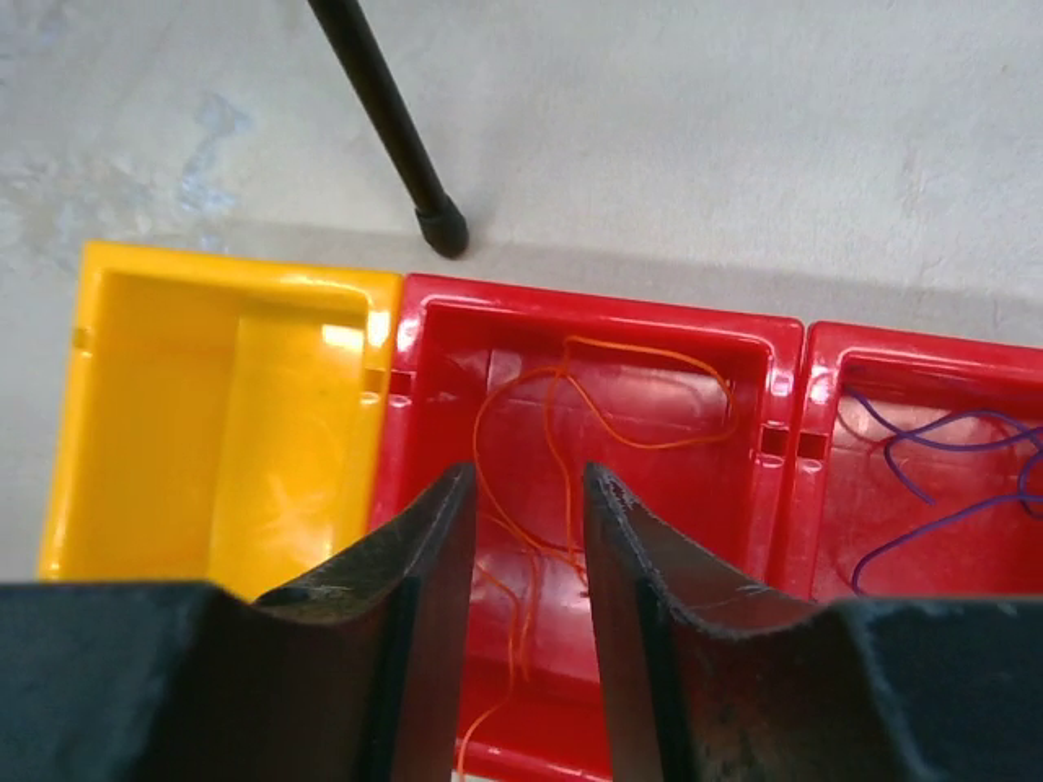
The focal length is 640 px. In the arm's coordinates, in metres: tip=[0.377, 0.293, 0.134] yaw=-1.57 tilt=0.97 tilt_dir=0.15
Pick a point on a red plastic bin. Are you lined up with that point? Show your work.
Red plastic bin: pixel (468, 334)
Going straight down, the gripper lands at: (592, 467)
Gap right in the image ≈ -0.036 m
Gap up in the image ≈ 0.046 m
Image right, in the arm's axes = (cos(yaw), sin(yaw)) = (cos(-1.57), sin(-1.57)) = (0.001, -1.000)
Image up, in the arm's axes = (-sin(yaw), cos(yaw)) = (1.000, 0.001)
Move = gap right * image right + gap up * image up = -0.036 * (0.001, -1.000) + 0.046 * (1.000, 0.001) = (0.046, 0.036) m
New position = tip + move = (0.377, 0.293) + (0.046, 0.036) = (0.423, 0.329) m
Length of the move = sqrt(0.046^2 + 0.036^2) = 0.058 m
Lined up (within 0.02 m)? 0.058 >= 0.02, so no
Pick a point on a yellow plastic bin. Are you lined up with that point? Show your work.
Yellow plastic bin: pixel (225, 395)
Going straight down, the gripper lands at: (592, 467)
Gap right in the image ≈ -0.166 m
Gap up in the image ≈ 0.032 m
Image right, in the arm's axes = (cos(yaw), sin(yaw)) = (cos(-1.57), sin(-1.57)) = (0.001, -1.000)
Image up, in the arm's axes = (-sin(yaw), cos(yaw)) = (1.000, 0.001)
Move = gap right * image right + gap up * image up = -0.166 * (0.001, -1.000) + 0.032 * (1.000, 0.001) = (0.032, 0.166) m
New position = tip + move = (0.377, 0.293) + (0.032, 0.166) = (0.409, 0.459) m
Length of the move = sqrt(0.032^2 + 0.166^2) = 0.169 m
Lined up (within 0.02 m)? 0.169 >= 0.02, so no
